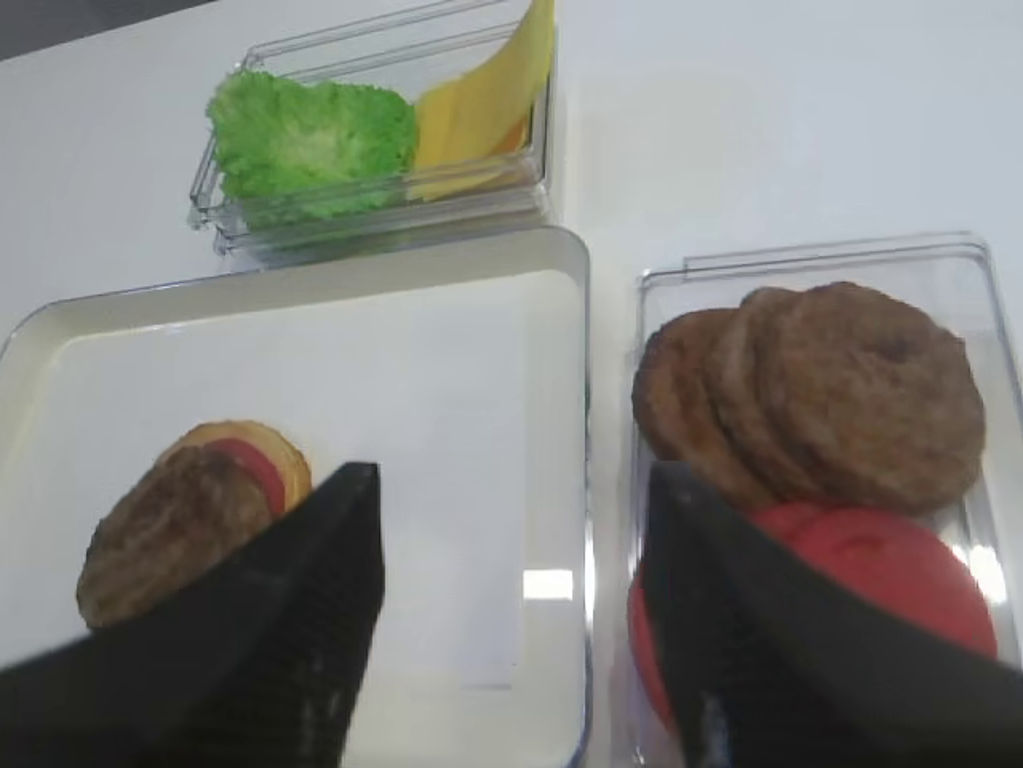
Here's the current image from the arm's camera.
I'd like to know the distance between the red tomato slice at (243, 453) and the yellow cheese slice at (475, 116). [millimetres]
219 millimetres.
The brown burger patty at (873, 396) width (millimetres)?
89 millimetres.
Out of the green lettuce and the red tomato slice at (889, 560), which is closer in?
The red tomato slice.
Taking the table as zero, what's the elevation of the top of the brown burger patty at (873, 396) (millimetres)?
63 millimetres.
